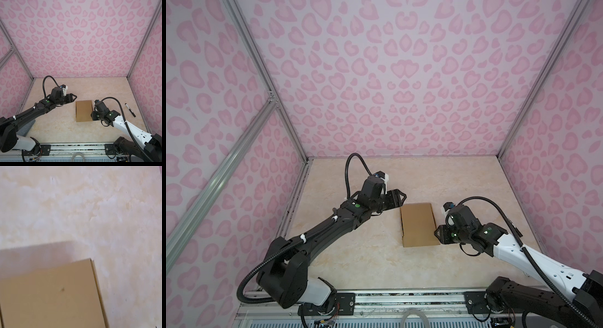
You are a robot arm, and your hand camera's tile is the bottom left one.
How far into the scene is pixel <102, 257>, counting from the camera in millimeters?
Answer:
~389 millimetres.
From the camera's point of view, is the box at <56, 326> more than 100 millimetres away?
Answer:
Yes.
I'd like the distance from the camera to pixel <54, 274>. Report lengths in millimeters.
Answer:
~247 millimetres.
